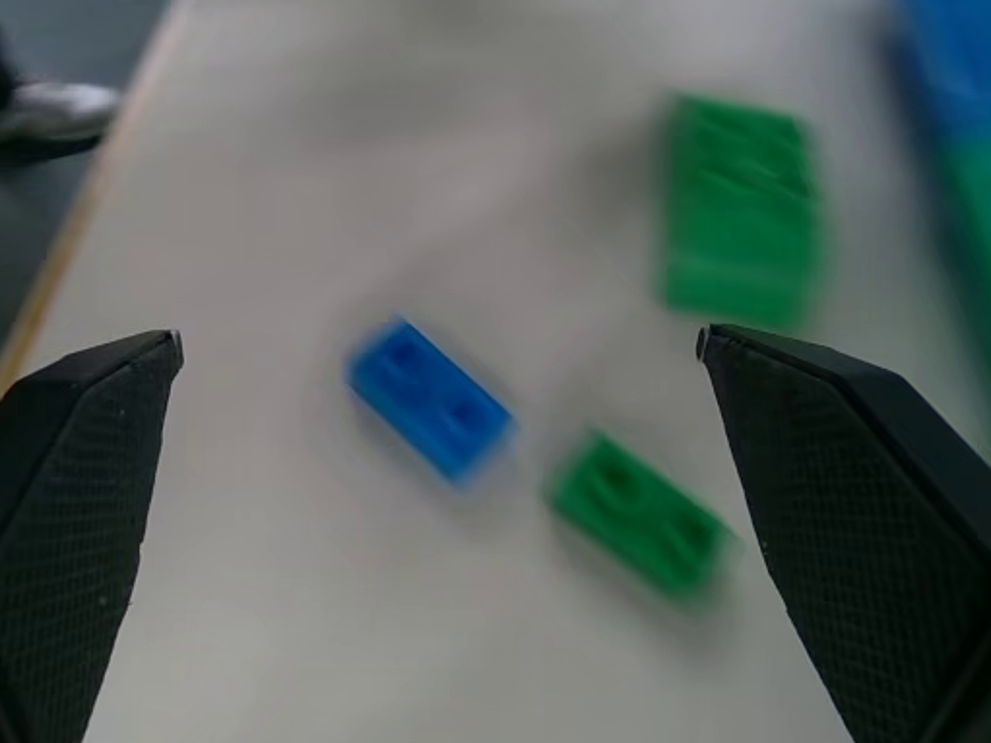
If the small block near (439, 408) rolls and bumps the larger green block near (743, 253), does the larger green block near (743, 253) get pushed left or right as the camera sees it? Right.
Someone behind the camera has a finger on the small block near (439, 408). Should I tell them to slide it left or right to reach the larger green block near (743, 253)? Right.
